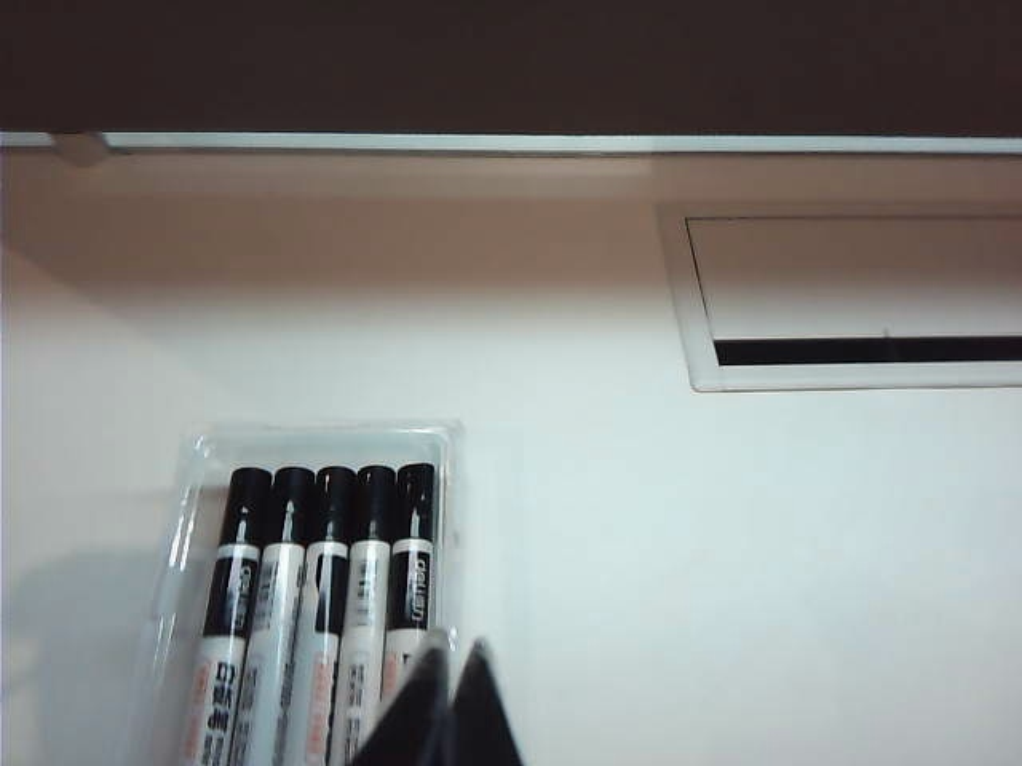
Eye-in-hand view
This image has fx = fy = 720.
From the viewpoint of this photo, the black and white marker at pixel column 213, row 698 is 0.238 meters away.
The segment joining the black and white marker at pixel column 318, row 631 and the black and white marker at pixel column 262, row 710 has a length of 0.029 meters.
